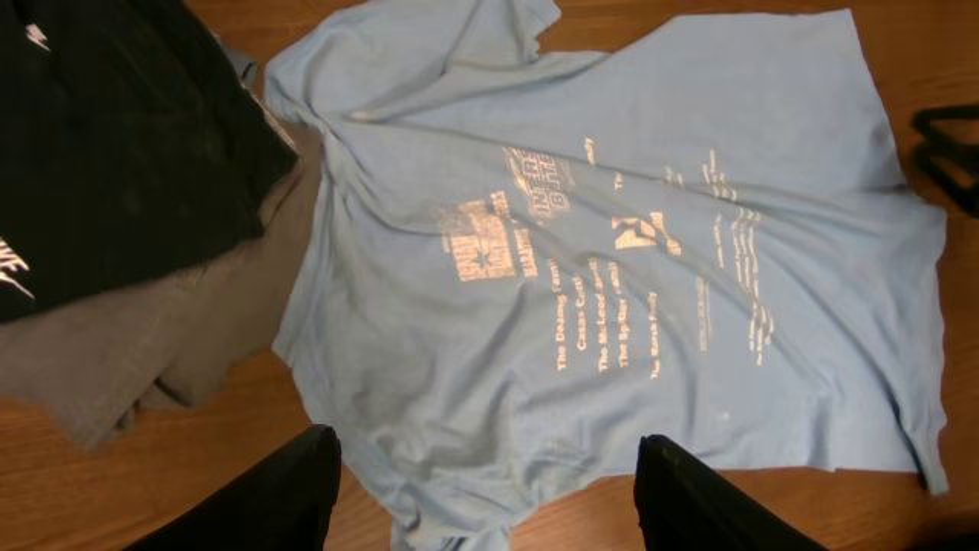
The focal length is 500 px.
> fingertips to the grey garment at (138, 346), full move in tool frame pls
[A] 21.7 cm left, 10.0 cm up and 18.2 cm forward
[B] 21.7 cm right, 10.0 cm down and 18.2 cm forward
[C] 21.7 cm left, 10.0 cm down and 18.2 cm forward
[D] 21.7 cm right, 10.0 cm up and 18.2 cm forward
[C]
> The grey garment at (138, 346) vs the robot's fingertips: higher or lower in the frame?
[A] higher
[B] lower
[A]
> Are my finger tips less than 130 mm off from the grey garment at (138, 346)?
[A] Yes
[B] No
[B]
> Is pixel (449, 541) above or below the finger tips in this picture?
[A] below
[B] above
[A]
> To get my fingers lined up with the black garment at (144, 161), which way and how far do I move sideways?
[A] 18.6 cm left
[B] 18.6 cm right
[A]
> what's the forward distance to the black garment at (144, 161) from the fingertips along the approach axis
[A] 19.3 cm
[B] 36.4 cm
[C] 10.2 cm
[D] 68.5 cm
[A]
